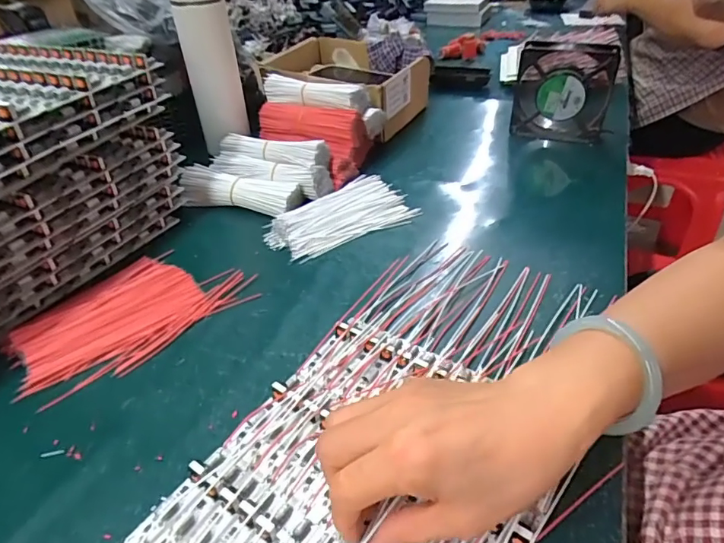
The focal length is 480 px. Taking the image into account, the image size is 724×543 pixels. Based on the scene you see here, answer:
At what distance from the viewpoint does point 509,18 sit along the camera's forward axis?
4.182 feet

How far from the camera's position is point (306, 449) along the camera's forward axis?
31.0 centimetres

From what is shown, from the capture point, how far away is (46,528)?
281 millimetres

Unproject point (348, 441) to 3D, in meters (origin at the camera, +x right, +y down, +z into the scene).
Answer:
(-0.007, 0.090, 0.252)

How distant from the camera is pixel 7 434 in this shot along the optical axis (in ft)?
1.091

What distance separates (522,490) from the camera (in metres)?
0.222

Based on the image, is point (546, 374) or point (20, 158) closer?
point (546, 374)

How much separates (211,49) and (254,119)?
0.381 ft

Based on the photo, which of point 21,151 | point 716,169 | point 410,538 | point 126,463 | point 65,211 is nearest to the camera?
point 410,538

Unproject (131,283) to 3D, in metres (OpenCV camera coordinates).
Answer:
(-0.217, 0.011, 0.450)

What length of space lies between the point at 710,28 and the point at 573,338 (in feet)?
2.962

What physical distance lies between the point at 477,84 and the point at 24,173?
2.256 ft

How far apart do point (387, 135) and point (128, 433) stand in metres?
0.532

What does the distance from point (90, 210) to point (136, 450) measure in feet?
0.777

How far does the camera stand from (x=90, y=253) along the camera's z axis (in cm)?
46.9

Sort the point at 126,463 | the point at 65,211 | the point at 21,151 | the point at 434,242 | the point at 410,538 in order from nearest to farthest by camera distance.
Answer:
the point at 410,538, the point at 126,463, the point at 21,151, the point at 65,211, the point at 434,242

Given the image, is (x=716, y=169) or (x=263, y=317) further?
(x=716, y=169)

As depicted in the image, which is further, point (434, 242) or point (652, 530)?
point (434, 242)

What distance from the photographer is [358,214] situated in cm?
53.2

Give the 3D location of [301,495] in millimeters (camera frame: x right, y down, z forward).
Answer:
(-37, 138, 295)

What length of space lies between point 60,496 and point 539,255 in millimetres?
432

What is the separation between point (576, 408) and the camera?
0.238m

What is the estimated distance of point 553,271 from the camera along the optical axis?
0.451 metres
